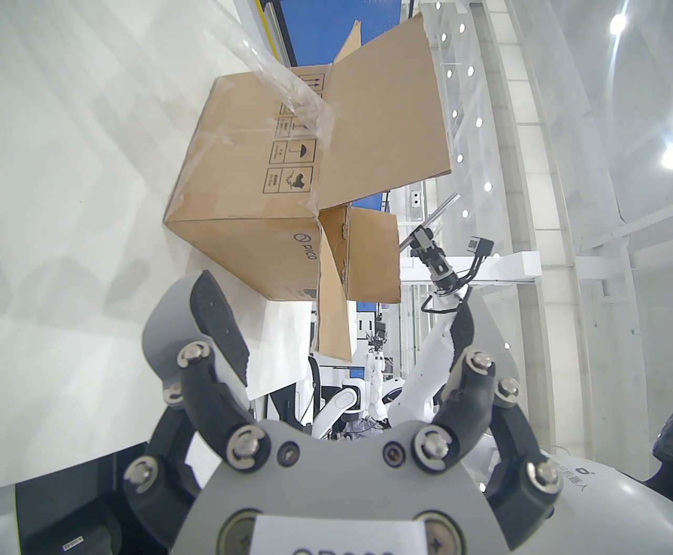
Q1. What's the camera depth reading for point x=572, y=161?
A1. Somewhere near 6.30 m.

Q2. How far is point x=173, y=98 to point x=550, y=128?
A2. Around 9.73 m, point to point.

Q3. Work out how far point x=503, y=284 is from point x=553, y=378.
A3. 2.85 m or so.

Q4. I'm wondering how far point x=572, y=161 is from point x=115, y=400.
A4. Looks like 9.38 m.

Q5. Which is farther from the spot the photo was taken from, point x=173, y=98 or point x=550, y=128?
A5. Point x=550, y=128 is the more distant one.

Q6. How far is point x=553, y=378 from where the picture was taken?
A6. About 6.27 m.

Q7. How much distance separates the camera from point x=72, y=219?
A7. I'd estimate 0.17 m.

